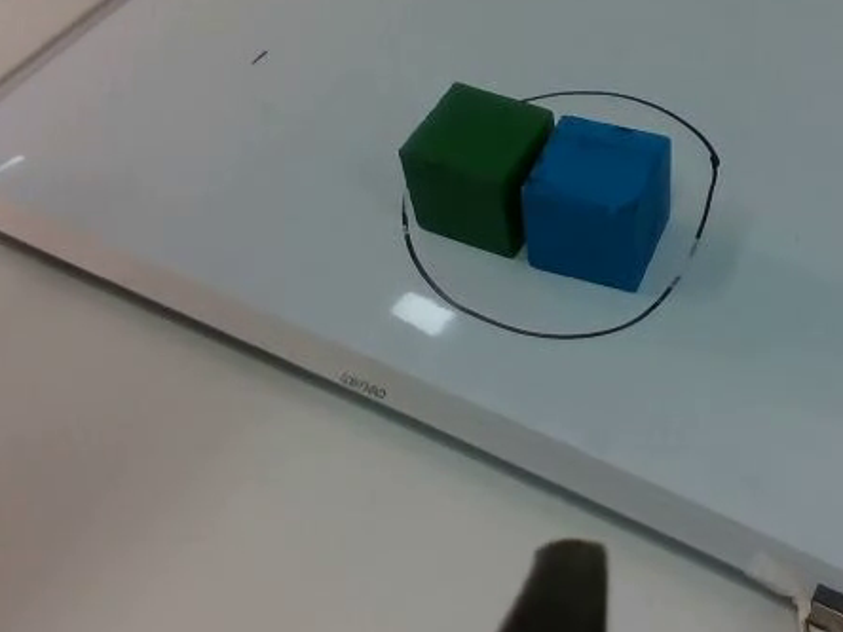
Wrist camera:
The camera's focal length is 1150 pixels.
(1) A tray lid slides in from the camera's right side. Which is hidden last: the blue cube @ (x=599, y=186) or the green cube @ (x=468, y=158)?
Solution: the green cube
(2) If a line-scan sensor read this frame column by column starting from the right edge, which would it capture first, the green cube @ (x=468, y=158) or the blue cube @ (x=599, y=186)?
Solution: the blue cube
